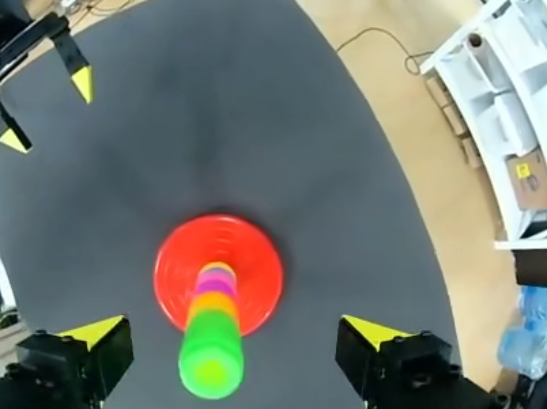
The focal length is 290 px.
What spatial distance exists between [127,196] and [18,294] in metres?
0.27

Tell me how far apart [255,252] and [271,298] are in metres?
0.07

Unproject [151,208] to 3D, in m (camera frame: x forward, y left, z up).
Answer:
(0.376, 0.169, -0.004)

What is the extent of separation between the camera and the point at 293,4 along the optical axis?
1.499ft

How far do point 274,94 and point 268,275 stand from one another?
0.27m

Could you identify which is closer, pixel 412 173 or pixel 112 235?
pixel 112 235

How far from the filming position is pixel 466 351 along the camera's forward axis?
1235 millimetres

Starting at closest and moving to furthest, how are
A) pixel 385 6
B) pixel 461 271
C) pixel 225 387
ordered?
pixel 225 387 → pixel 461 271 → pixel 385 6

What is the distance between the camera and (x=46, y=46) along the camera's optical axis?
1123 mm

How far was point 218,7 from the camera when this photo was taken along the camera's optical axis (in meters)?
0.43

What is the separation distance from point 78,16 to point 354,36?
5.380 feet

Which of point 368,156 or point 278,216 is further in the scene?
point 368,156

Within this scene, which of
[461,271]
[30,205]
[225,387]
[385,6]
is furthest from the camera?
[385,6]

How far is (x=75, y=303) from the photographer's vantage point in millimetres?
338

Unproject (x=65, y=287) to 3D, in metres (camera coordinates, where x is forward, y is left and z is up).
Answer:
(0.339, 0.311, -0.123)

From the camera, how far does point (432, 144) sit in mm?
1324

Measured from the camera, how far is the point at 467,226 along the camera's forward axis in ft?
4.28

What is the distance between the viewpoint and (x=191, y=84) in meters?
0.41

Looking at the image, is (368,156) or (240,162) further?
(368,156)

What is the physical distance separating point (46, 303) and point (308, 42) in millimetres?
619

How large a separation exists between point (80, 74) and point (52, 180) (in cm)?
23.0

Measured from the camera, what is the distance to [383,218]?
16.69 inches

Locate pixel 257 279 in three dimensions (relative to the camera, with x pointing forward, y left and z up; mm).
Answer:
(363, 19, -97)
